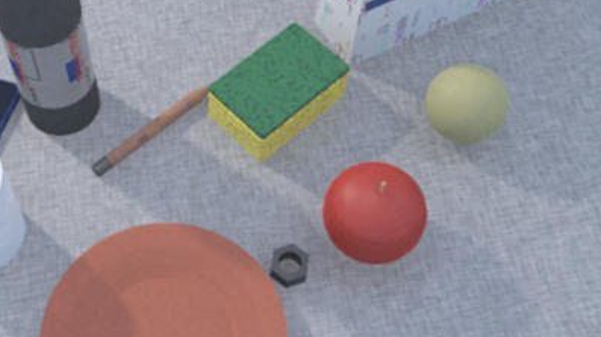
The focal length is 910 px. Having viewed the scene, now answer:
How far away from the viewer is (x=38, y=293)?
638 millimetres

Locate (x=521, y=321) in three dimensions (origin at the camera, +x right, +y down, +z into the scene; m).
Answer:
(0.150, 0.105, 0.658)

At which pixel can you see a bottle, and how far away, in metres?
(38, 14), 0.577 metres

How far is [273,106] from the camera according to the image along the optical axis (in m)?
0.682

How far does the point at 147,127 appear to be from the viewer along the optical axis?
0.699 m

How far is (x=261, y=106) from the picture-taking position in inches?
26.83

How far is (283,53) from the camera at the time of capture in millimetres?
707

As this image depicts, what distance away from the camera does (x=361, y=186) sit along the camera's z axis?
2.055 ft

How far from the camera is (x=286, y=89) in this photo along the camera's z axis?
690 mm

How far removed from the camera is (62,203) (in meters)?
0.674

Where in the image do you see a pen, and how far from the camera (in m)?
(149, 130), 0.698 m
